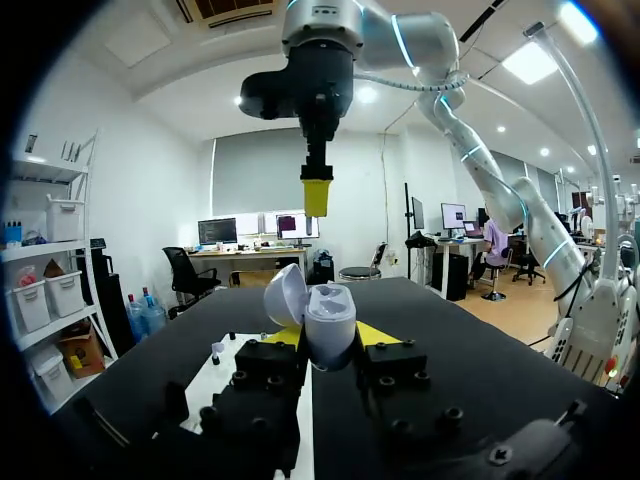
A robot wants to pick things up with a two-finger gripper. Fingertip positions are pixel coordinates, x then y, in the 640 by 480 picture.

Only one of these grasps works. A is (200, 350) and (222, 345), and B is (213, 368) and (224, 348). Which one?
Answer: B

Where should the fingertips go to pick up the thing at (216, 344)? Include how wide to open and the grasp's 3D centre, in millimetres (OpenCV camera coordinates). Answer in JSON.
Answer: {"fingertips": [[207, 361], [232, 355]], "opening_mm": 40, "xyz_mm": [-158, 166, 242]}

